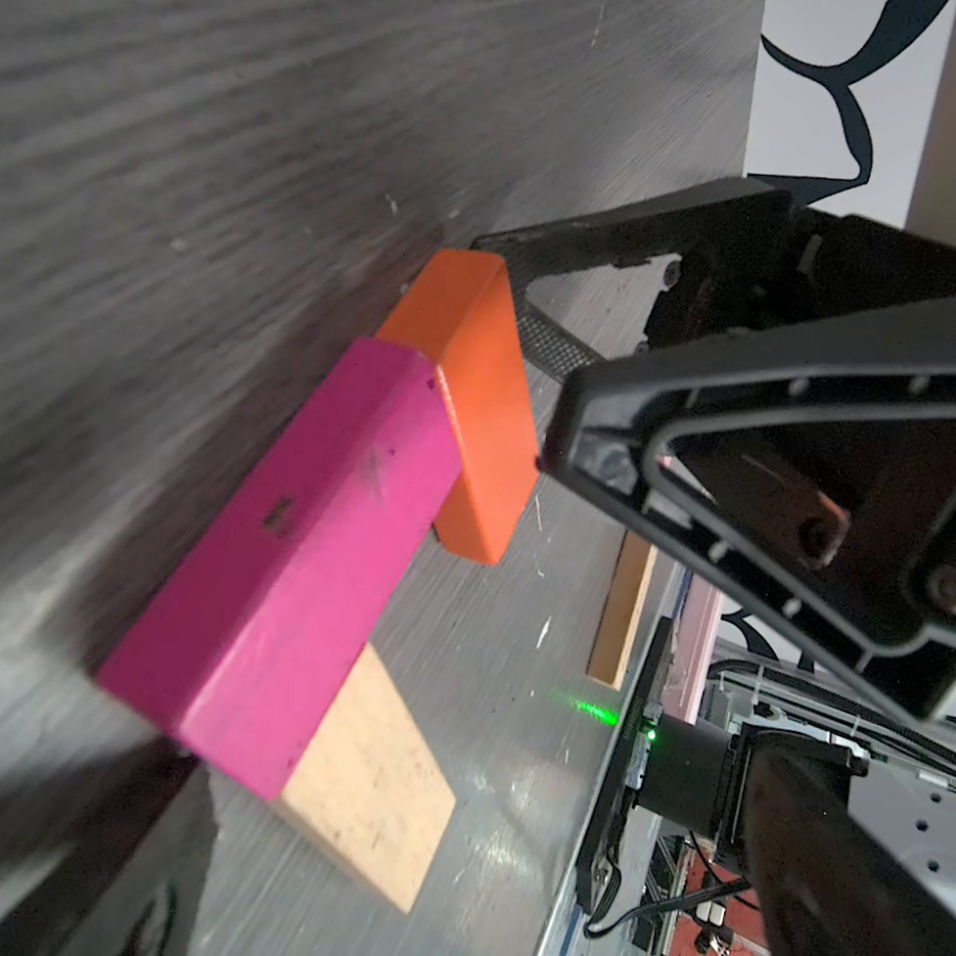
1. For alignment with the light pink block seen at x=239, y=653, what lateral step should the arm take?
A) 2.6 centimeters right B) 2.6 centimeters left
B
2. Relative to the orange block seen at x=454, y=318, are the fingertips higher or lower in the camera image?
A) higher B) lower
B
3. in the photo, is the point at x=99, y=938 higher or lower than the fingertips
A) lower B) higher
A
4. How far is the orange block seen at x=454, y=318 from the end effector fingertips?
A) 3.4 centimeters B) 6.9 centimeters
B
